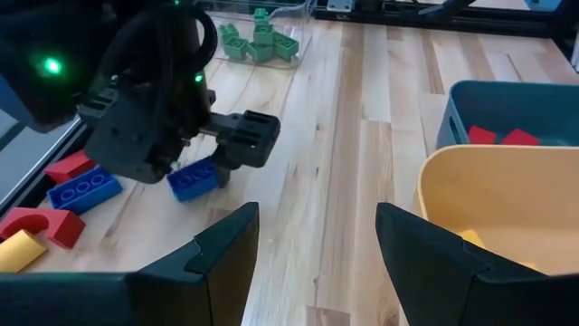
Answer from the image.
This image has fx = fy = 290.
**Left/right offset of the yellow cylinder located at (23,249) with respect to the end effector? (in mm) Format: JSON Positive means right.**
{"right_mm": -265}

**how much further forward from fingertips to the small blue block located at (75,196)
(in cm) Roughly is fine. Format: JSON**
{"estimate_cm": 19}

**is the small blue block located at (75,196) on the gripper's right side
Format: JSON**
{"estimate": false}

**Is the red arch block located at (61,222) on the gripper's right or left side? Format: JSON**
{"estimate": "left"}

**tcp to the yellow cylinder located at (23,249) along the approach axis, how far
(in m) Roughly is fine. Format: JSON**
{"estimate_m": 0.13}

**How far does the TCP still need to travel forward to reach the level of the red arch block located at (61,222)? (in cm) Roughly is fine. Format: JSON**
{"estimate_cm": 15}

